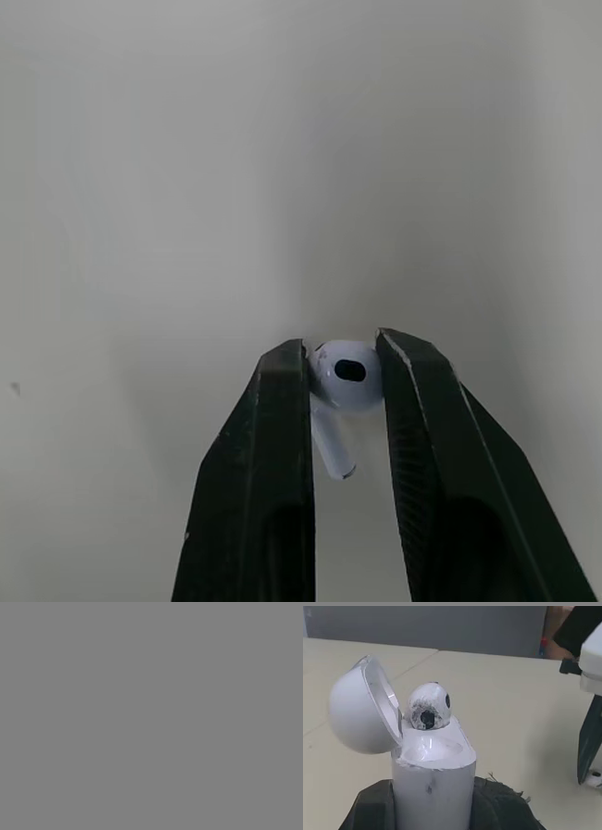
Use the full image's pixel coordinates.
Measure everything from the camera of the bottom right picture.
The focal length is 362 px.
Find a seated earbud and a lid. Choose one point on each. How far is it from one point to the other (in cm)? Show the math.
Seated earbud: pixel (428, 707), depth ≈ 8.4 cm
Lid: pixel (366, 705), depth ≈ 7.9 cm
Difference across the image ≈ 1.4 cm
Depth difference = 8.4 − 7.9 = 0.5 cm
Total distance = √(difference across the image² + depth difference²) = √(1.4² + 0.5²) = 1.5 cm
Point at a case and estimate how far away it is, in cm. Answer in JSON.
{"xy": [430, 787], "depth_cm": 8.0}
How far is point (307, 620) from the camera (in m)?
0.884
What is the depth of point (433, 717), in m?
0.085
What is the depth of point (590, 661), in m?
0.178
